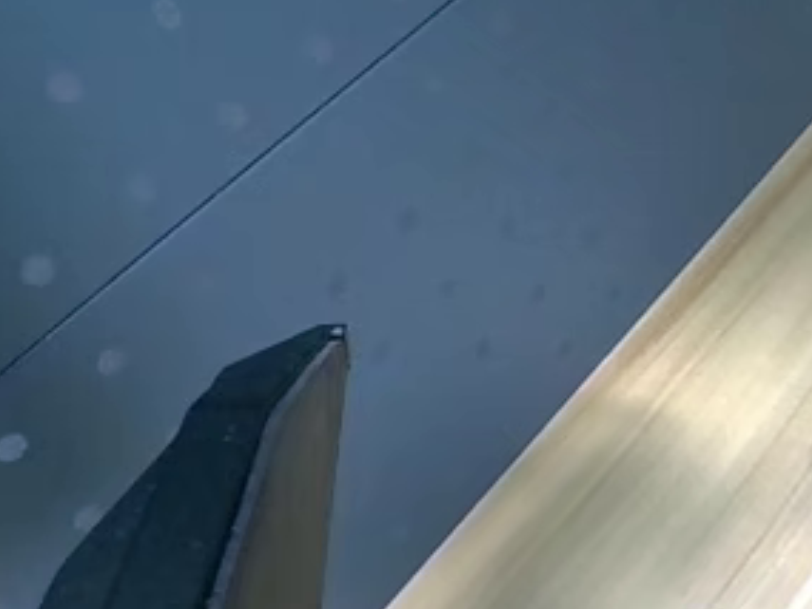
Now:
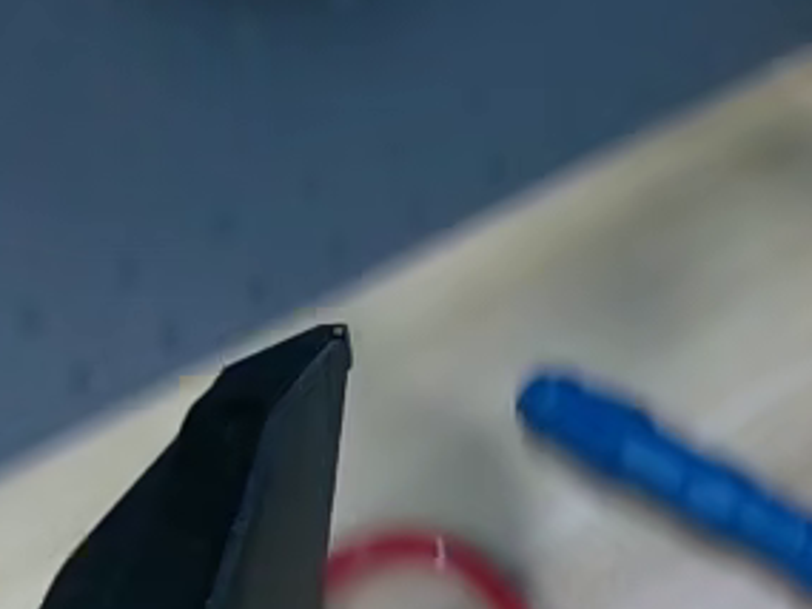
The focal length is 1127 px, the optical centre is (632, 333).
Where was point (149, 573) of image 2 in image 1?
on the gripper
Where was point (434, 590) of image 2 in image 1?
out of view
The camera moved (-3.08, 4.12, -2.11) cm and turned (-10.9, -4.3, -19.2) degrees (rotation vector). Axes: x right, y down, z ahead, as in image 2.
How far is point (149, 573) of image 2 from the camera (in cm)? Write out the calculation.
Match in image 1: it moves with the camera, so can't triangulate
Depth by eye ≈ 8.3 cm
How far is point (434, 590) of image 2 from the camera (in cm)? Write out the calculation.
Match in image 1: out of view, so can't triangulate
Depth by eye ≈ 26.4 cm
